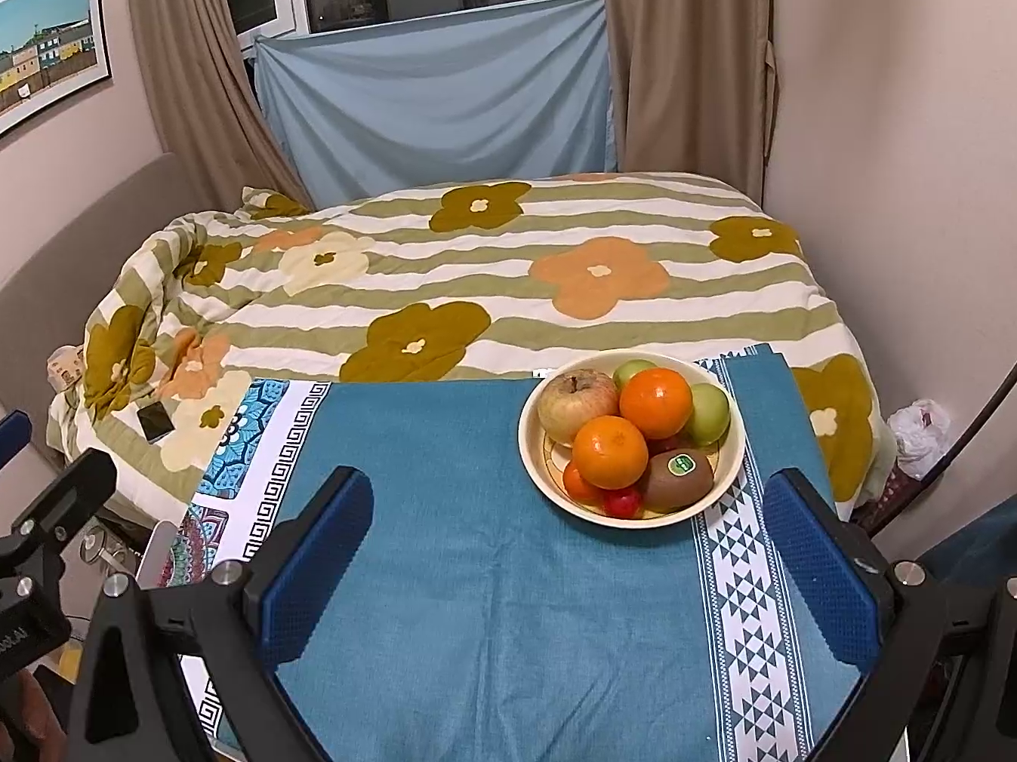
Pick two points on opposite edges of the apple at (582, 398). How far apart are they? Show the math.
Real size ≈ 7.2 cm
Edges: (543, 427), (611, 377)
Apparent size = √((611 - 543)² + (427 - 377)²) = 84 px
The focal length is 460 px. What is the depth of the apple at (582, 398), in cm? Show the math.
Depth = focal length · real size / apparent size = 460 · 7.2 / 84 = 39.4 cm
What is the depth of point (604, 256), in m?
1.02
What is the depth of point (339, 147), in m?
1.48
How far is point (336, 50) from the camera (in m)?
1.24
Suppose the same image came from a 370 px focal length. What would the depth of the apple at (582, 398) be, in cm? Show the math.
Depth = focal length · real size / apparent size = 370 · 7.2 / 84 = 31.7 cm
